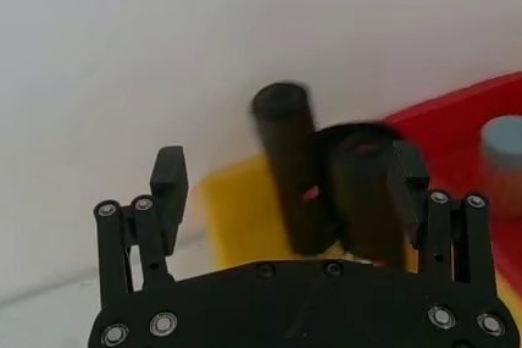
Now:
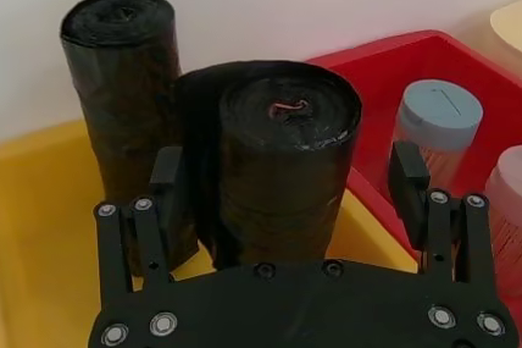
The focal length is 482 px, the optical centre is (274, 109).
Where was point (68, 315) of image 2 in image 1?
hidden
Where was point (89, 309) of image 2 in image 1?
hidden
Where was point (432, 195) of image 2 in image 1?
on the gripper
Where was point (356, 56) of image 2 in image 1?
[455, 99]
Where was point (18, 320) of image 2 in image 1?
hidden
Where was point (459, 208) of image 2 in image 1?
on the gripper
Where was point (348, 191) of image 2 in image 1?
hidden
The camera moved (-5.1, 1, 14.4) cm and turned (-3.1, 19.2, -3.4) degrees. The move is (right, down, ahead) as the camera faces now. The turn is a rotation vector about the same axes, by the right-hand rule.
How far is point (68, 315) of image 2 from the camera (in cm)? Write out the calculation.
Same point in image 1: hidden, so can't triangulate
Estimated depth: about 27.4 cm
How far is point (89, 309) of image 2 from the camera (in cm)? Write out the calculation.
Same point in image 1: hidden, so can't triangulate
Estimated depth: about 27.8 cm
